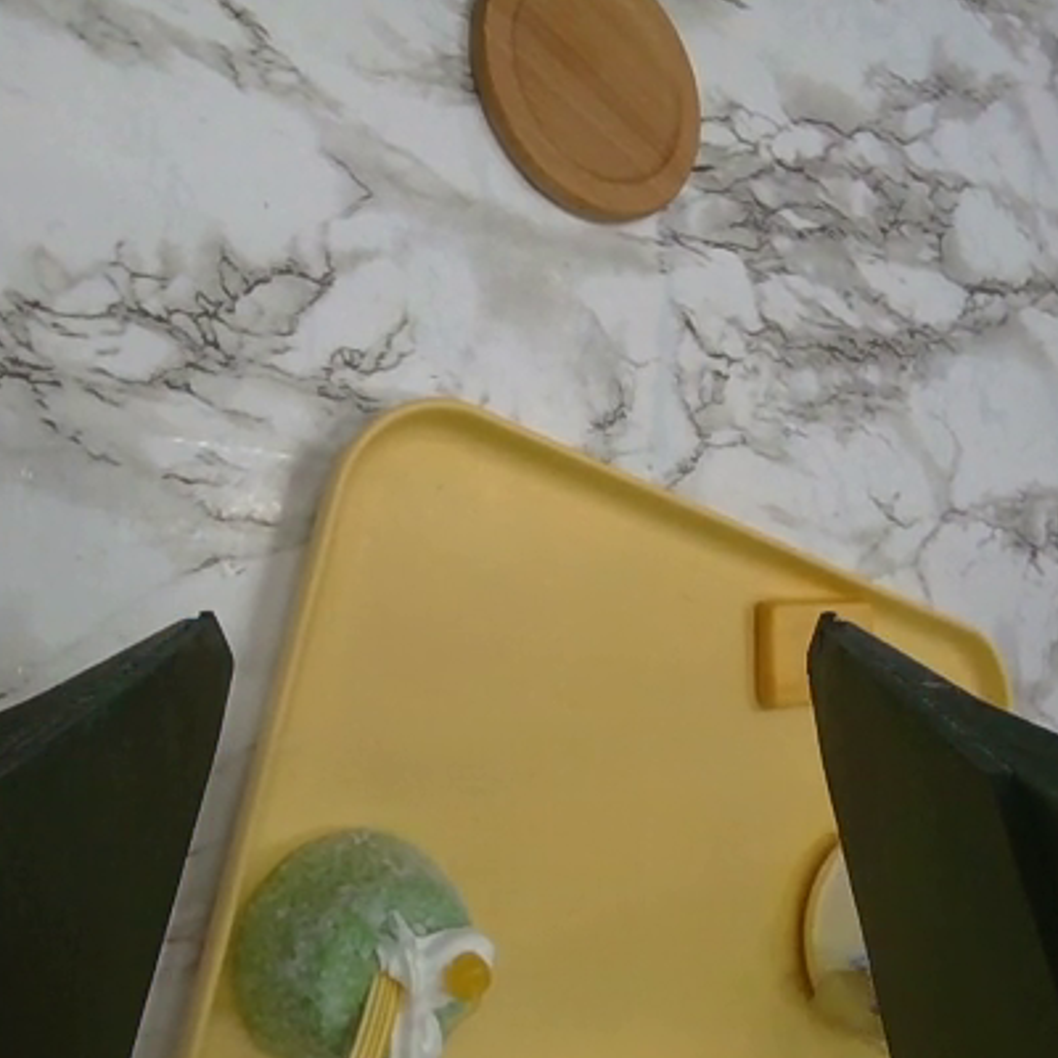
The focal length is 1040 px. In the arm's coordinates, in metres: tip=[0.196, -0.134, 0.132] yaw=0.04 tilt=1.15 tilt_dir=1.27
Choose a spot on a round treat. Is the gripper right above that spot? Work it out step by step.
Round treat: pixel (308, 929)
Going straight down, the gripper lands at: (225, 664)
Gap right in the picture ≈ 0.013 m
Gap up in the picture ≈ -0.058 m
Picture right, in the arm's axes = (cos(yaw), sin(yaw)) = (cos(0.04), sin(0.04)) = (0.999, 0.040)
Picture up, in the arm's axes = (-sin(yaw), cos(yaw)) = (-0.040, 0.999)
Move = gap right × picture right + gap up × picture up = 0.013 × (0.999, 0.040) + (-0.058) × (-0.040, 0.999) = (0.015, -0.057) m
Goal = tip + move = (0.196, -0.134) + (0.015, -0.057) = (0.211, -0.191) m
Distance to move = √(0.015² + (-0.057)²) = 0.059 m
Lined up (within 0.02 m)? 0.059 ≥ 0.02, so no
